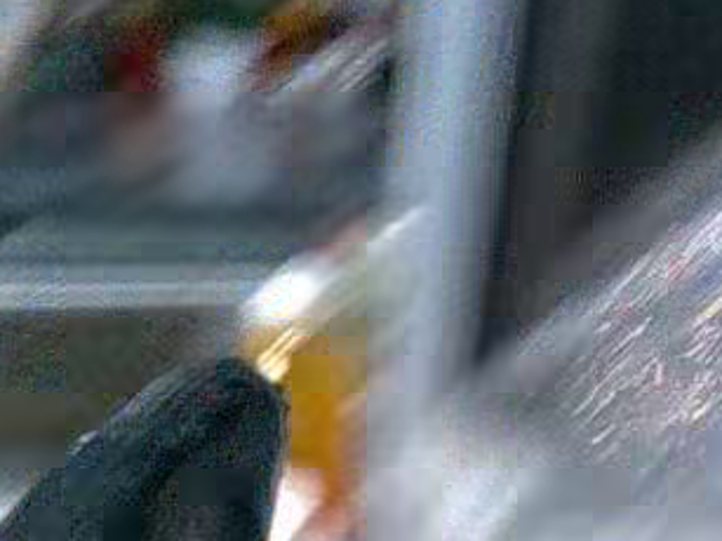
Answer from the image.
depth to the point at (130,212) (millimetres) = 909
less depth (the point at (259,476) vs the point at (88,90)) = point at (259,476)
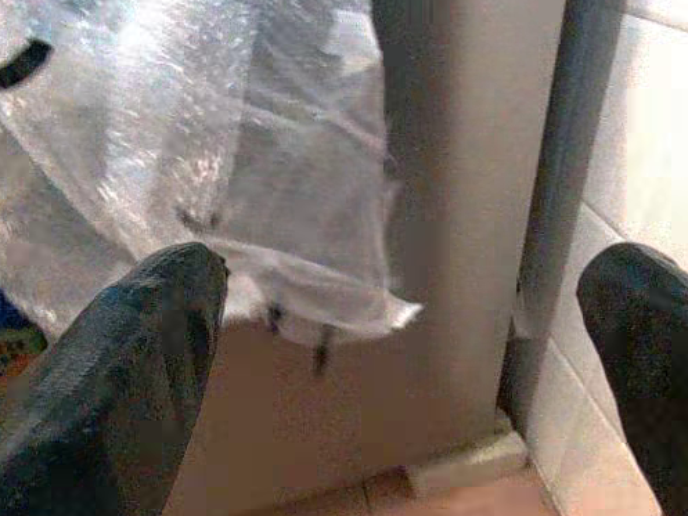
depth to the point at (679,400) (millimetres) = 73
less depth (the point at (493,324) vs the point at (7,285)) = point at (7,285)
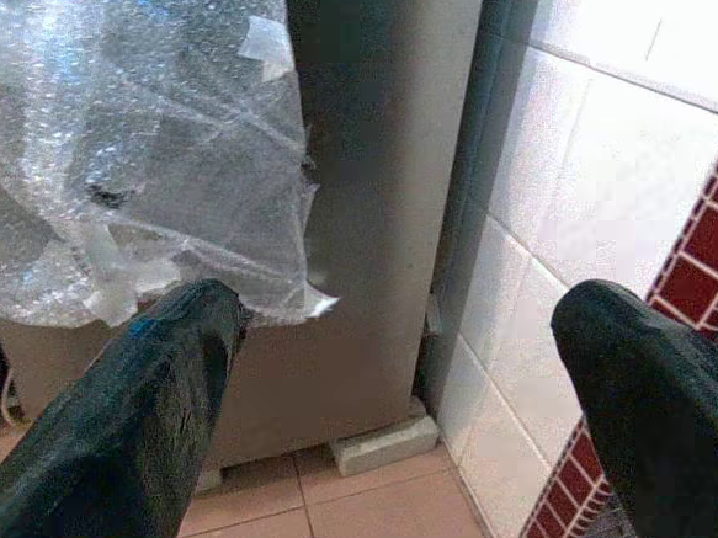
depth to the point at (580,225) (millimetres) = 550
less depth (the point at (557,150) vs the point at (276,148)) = point at (276,148)
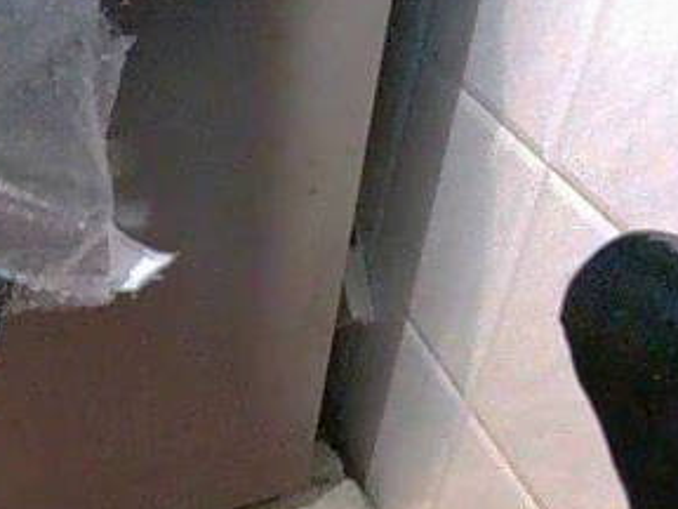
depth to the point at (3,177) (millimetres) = 495
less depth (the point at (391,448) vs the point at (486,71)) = point at (486,71)
